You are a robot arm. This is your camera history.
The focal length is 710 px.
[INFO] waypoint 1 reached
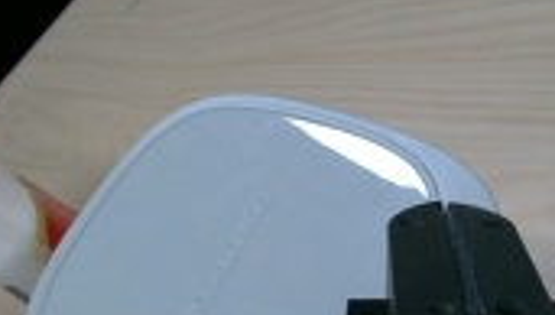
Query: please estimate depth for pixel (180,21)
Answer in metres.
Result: 0.526
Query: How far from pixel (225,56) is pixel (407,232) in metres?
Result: 0.365
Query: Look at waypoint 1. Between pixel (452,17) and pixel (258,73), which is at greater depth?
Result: pixel (258,73)
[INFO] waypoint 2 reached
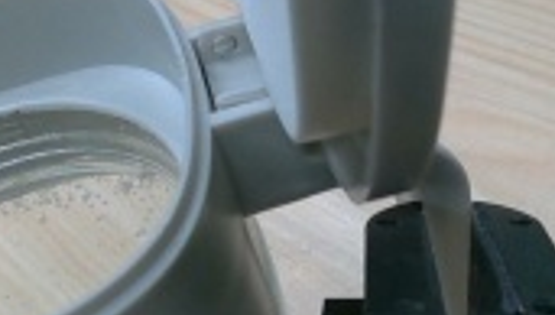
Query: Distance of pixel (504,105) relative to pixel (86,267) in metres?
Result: 0.141
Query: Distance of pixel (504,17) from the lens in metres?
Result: 0.264
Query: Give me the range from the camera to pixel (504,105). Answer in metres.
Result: 0.229
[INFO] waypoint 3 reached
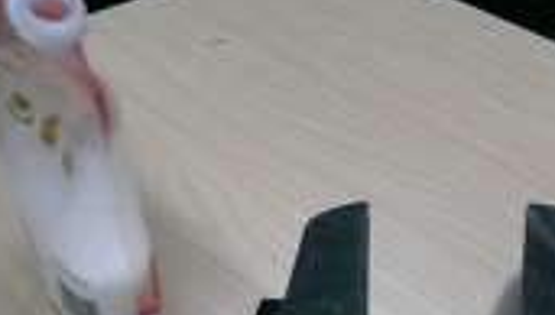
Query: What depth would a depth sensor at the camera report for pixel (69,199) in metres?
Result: 0.289
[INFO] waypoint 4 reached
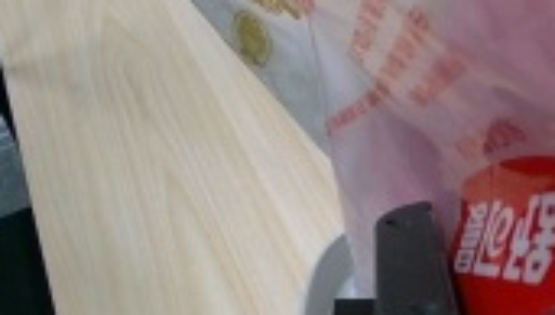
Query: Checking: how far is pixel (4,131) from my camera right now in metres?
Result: 1.429
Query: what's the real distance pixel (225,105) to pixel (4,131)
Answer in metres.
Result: 1.146
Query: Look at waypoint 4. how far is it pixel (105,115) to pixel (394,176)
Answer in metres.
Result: 0.294
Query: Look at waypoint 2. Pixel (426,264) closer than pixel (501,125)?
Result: yes
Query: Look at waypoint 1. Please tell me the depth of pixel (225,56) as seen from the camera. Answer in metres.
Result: 0.455
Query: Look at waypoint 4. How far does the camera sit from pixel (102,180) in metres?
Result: 0.375
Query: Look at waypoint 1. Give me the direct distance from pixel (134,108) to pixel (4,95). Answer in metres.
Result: 0.192
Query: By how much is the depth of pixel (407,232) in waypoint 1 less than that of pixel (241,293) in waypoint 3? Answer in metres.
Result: 0.279
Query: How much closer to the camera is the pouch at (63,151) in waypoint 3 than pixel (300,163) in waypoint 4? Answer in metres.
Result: 0.066
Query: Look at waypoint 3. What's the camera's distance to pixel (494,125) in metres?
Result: 0.498
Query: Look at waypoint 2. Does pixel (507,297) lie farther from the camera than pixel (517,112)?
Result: no
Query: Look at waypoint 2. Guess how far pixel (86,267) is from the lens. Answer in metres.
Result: 0.214
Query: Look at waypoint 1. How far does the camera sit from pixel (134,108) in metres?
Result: 0.478
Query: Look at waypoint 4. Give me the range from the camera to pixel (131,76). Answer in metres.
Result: 0.427
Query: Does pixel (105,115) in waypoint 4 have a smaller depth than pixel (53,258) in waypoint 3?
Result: no
